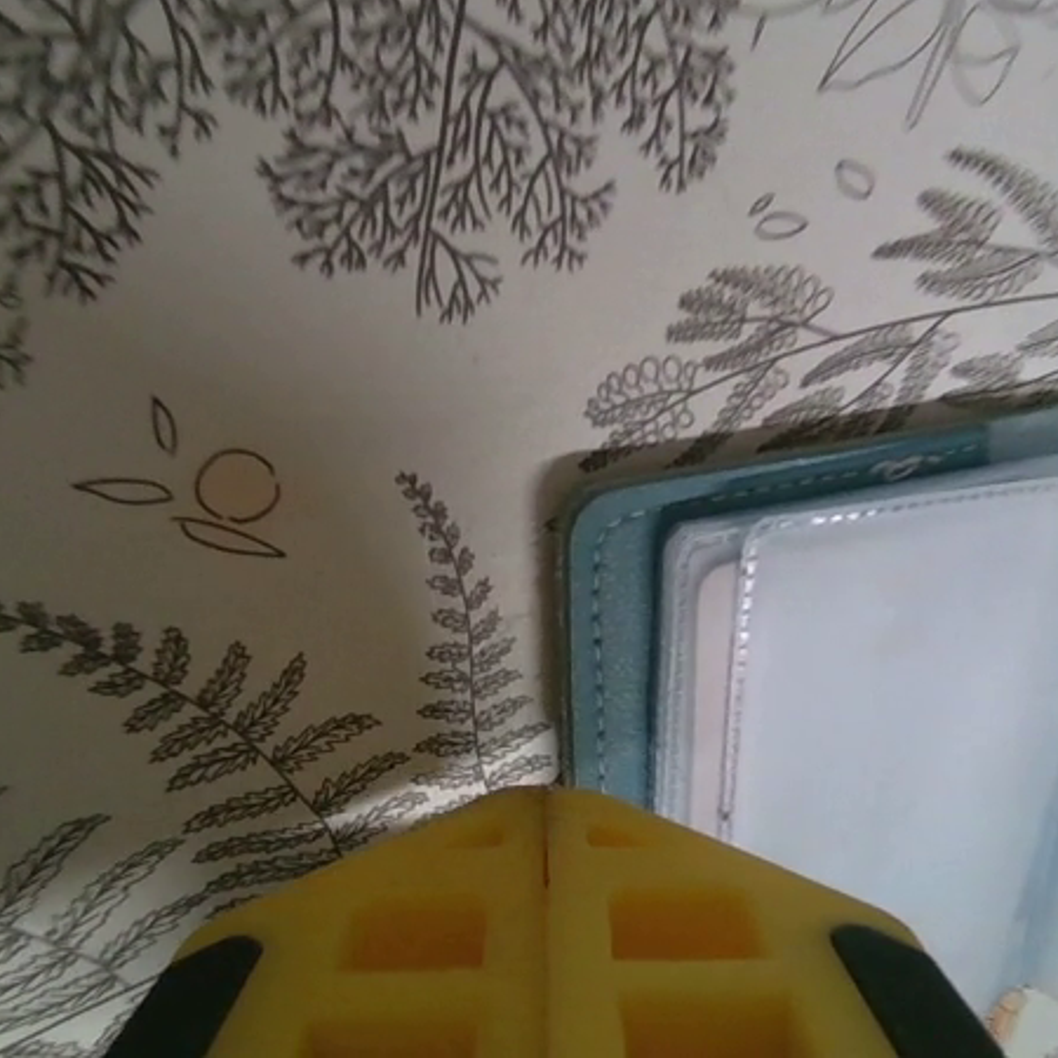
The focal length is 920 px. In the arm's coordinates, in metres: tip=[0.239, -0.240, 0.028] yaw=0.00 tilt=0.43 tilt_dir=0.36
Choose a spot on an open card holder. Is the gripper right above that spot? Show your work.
Open card holder: at (596, 635)
Going straight down, the gripper lands at: (498, 761)
Error right in the image ≈ 0.010 m
Error up in the image ≈ 0.016 m
Image right, in the arm's axes = (cos(yaw), sin(yaw)) = (cos(0.00), sin(0.00)) = (1.000, 0.000)
Image up, in the arm's axes = (-sin(yaw), cos(yaw)) = (0.000, 1.000)
Move = error right × image right + error up × image up = 0.010 × (1.000, 0.000) + 0.016 × (0.000, 1.000) = (0.010, 0.016) m
Goal = tip + move = (0.239, -0.240) + (0.010, 0.016) = (0.249, -0.224) m
Length of the move = √(0.010² + 0.016²) = 0.019 m
Lined up (within 0.02 m)? 0.019 < 0.02, so yes
